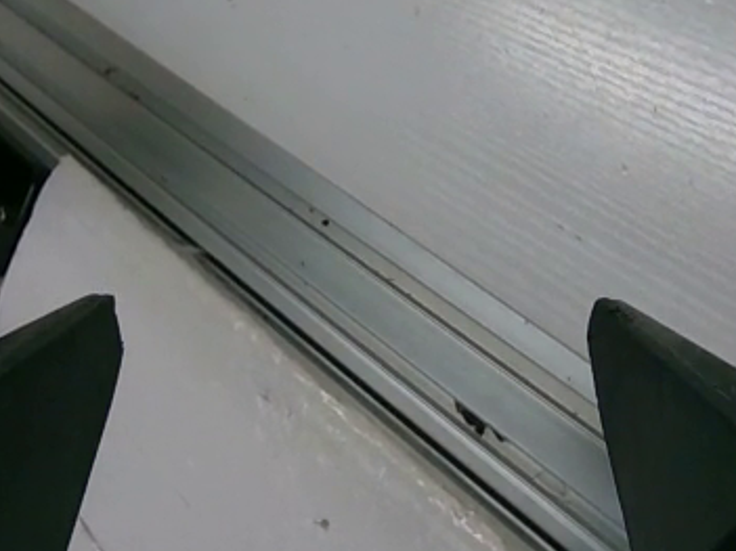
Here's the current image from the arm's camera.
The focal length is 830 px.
1. Which sits further from the lens, the point at (3, 306) or the point at (502, 126)? Reply in plain English.
The point at (3, 306) is farther.
2. Find the depth of the point at (651, 281). Reply in plain English.
Estimated at 26 cm.
3. Give me the range from the camera to the point at (644, 292). Reply in plain English.
26 cm, roughly.
4. What's the camera depth reading for the point at (573, 183)? Reply in plain English.
The camera is 28 cm from the point at (573, 183).
5. For the log: distance between the point at (435, 503) and the point at (573, 183)? Reply in plain English.
Roughly 12 cm.
